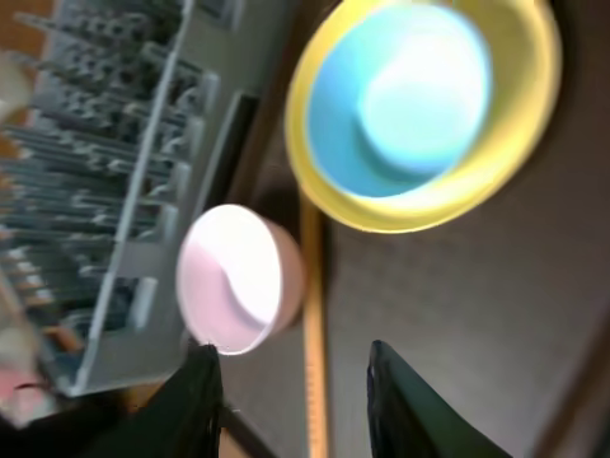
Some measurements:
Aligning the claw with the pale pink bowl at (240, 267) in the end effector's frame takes 43mm to the left and 119mm down.
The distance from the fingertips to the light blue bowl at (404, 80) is 250mm.
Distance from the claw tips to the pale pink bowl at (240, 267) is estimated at 285mm.
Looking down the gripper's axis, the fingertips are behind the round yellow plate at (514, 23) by 197mm.
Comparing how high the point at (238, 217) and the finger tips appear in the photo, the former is higher.
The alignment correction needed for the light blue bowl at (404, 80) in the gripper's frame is 81mm to the right and 45mm up.
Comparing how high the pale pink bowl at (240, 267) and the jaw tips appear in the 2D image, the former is higher.
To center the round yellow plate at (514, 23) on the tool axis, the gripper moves 133mm to the right and 80mm up.
